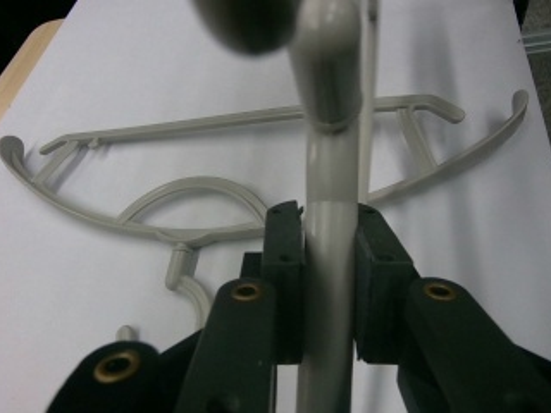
How far back from the lens is pixel (114, 109)?

About 0.352 meters.

what is distance of the grey rod at pixel (326, 258) to the camera

About 0.089 meters.

which one closer to camera, pixel (522, 305) or pixel (338, 210)?

Pixel (338, 210).

